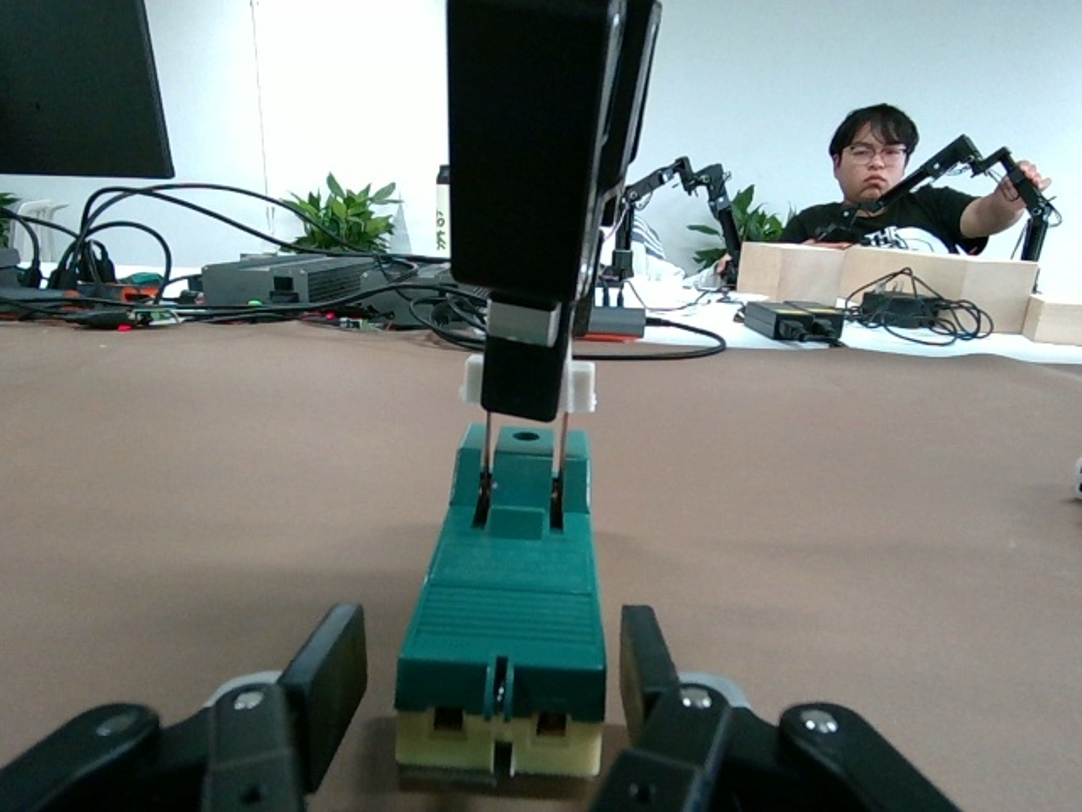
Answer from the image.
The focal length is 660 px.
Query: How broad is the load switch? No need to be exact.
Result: 4 cm
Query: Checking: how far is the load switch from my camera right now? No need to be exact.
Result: 16 cm
